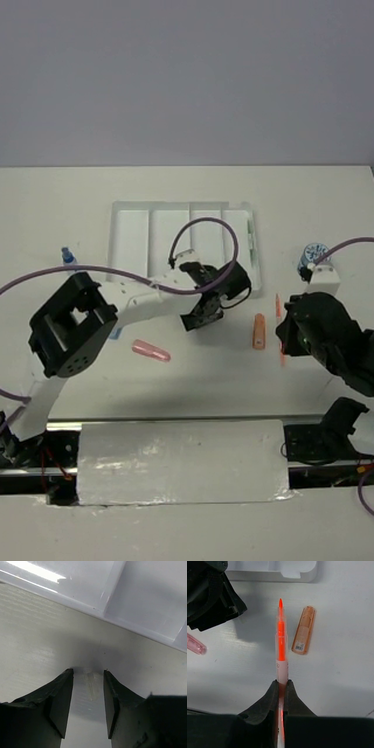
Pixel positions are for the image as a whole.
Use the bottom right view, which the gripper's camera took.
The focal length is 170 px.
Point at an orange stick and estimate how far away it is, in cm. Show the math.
Pixel: (304, 635)
Edge pixels: (298, 654), (311, 606)
Apparent span = √((311 − 298)² + (654 − 606)²) = 50 px
True span ≈ 8.6 cm
Depth = focal length × true span / apparent span = 170 × 8.6 / 50 = 29.2 cm
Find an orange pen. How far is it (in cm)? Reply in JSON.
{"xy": [280, 643], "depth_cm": 13.0}
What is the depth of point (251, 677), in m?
0.33
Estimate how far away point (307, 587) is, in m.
0.30
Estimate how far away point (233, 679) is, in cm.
33.7
